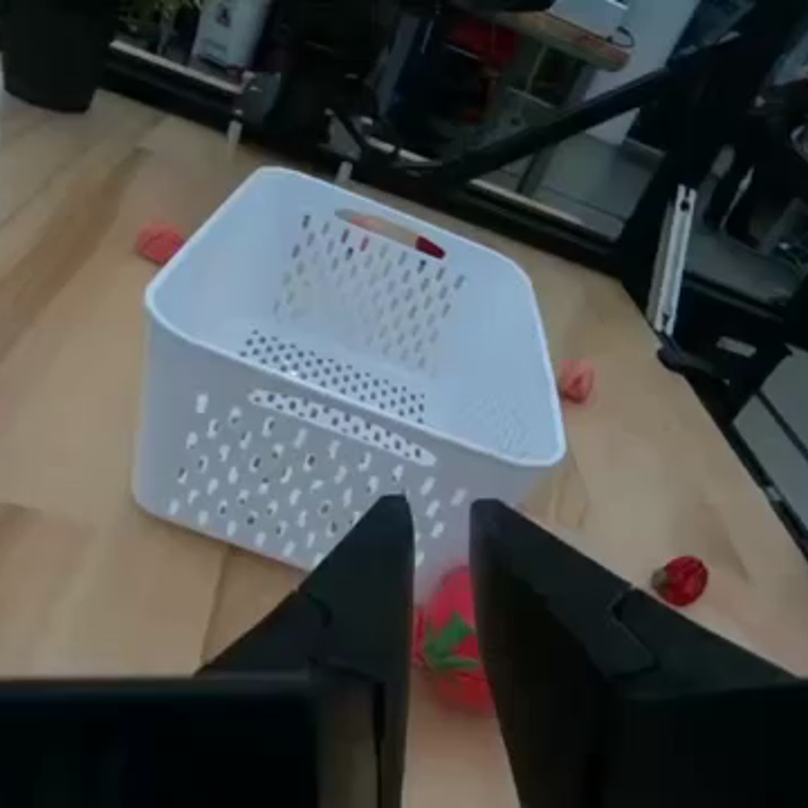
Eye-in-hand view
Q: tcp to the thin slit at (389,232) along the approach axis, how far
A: Close to 31.9 cm.
